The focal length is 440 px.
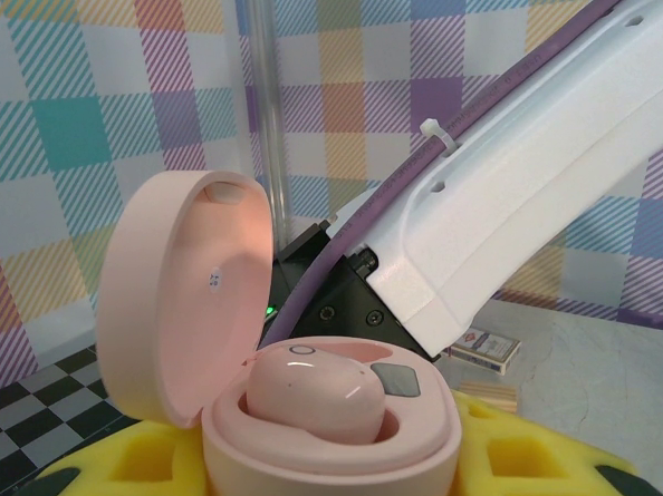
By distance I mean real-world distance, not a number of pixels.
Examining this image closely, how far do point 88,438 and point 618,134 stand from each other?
18.47 inches

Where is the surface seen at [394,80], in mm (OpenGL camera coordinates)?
(108, 286, -753)

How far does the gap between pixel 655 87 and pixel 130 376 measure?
7.56 inches

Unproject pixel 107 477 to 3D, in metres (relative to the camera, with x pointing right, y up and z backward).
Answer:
(-0.031, -0.031, -0.059)

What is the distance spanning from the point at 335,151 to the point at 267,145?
0.474 feet

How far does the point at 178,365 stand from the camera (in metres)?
0.068

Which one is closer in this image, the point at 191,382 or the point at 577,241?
the point at 191,382

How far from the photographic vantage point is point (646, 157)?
167 mm

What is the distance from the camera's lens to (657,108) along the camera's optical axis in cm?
16.1

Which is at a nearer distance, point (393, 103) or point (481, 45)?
point (481, 45)

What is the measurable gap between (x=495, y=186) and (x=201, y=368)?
0.119 metres

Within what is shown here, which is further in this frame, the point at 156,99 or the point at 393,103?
the point at 393,103

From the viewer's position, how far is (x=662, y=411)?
1.480 ft

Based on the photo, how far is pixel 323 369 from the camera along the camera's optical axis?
2.56 inches

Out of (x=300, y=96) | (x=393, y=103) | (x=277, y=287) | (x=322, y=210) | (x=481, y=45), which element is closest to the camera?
(x=277, y=287)

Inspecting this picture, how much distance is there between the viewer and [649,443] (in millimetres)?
414

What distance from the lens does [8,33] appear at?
1.653 ft

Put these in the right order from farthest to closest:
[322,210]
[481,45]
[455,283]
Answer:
[322,210] → [481,45] → [455,283]

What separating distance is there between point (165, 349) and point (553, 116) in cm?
15.0

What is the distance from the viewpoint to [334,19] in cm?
77.2

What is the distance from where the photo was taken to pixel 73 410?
443 mm

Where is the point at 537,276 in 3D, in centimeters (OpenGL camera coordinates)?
(34.6, -4.9, -73.1)

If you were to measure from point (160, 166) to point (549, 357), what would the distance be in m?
0.631
